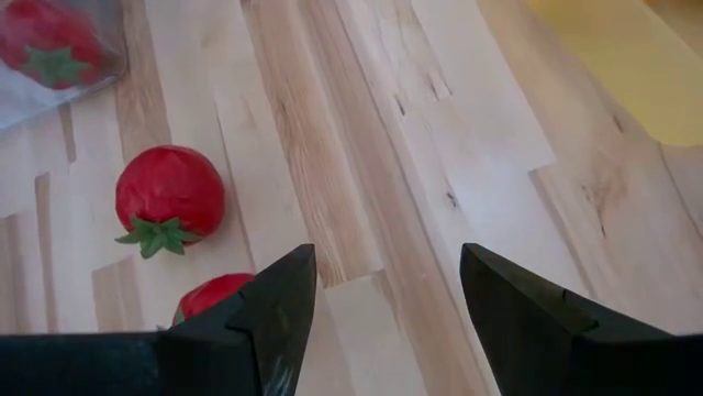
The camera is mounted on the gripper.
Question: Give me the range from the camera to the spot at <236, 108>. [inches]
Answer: I'd say 11.3 inches.

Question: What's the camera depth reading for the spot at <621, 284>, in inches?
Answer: Roughly 8.3 inches.

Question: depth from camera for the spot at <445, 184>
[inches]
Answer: The depth is 9.6 inches.

